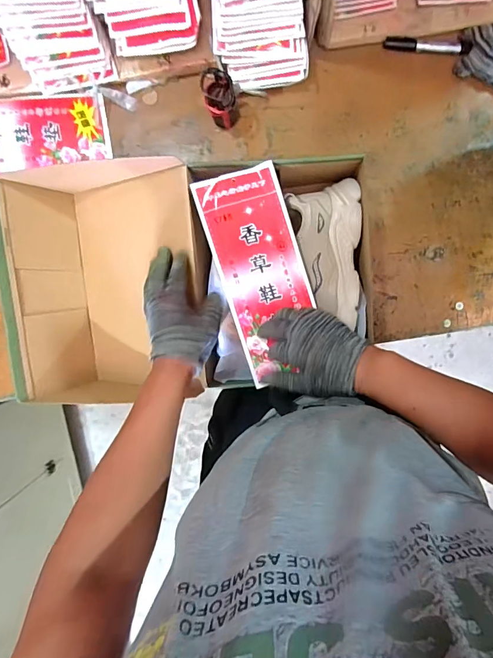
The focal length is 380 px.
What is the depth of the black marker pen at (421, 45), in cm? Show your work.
Edge pixels: (382, 42), (470, 49)
Physical size across the view ≈ 14.6 cm
Size in pixels = sqrt((470 - 382)^2 + (49 - 42)^2) = 88 px
Distance = focal length * physical size / size in pixels = 380 * 14.6 / 88 = 63.0 cm
